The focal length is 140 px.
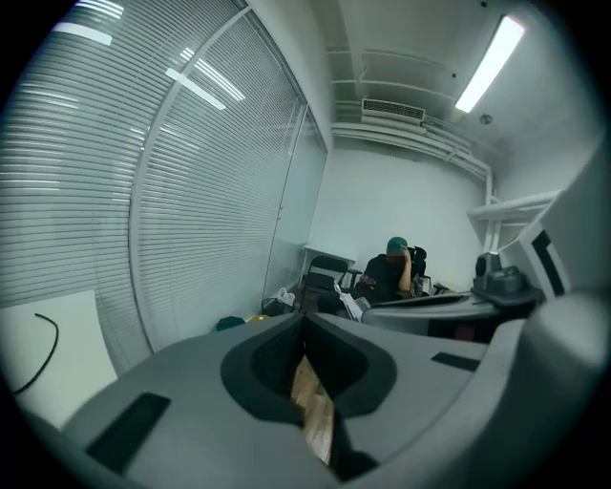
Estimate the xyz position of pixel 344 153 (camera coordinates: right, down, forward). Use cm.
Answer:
(67.2, -150.7, 206.1)

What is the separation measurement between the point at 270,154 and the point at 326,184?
4.547 feet

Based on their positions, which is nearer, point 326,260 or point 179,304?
point 179,304

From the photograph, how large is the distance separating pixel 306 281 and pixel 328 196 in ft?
4.396

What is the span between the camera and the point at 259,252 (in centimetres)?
116.5

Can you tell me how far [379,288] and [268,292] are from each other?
1.119 meters

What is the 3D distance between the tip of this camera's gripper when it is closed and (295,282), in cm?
219.6

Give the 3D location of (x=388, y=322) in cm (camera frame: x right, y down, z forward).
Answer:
(6.1, 5.6, 8.7)

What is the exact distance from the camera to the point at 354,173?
2030mm

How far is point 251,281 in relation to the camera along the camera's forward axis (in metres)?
1.157

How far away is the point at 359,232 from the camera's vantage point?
2.050m

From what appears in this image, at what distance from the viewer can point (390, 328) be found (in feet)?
0.275

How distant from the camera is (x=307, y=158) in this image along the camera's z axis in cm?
149.4

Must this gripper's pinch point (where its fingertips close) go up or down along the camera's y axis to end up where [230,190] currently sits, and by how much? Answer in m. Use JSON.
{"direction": "up", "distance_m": 0.366}

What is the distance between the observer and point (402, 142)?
1539 mm

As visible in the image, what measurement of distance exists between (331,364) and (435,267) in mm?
2654

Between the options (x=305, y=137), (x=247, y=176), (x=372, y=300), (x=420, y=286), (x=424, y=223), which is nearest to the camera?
(x=247, y=176)

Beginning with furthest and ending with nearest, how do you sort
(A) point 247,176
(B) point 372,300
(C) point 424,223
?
(C) point 424,223 → (B) point 372,300 → (A) point 247,176

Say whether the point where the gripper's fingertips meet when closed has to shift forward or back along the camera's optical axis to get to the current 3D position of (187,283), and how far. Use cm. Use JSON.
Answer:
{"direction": "forward", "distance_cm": 50.5}

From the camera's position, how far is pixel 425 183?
1.722 meters

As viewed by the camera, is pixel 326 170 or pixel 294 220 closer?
pixel 294 220

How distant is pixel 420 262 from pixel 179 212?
2334mm

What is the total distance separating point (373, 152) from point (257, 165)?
80.19 inches

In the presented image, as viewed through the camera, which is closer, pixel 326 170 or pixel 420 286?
pixel 420 286

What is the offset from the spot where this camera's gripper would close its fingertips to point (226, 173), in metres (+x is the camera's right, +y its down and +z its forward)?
(-0.425, -0.445, 0.567)

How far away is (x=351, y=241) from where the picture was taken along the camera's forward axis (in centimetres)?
208.5

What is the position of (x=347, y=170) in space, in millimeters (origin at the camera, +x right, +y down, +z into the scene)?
(694, -1182, 2059)
